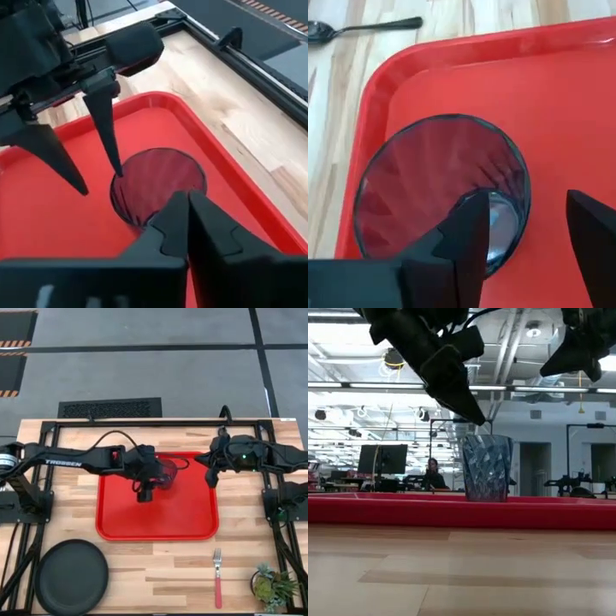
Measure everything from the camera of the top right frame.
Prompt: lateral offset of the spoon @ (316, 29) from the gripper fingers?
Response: I'd say 25 centimeters left.

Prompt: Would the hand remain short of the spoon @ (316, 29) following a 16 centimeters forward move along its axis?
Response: yes

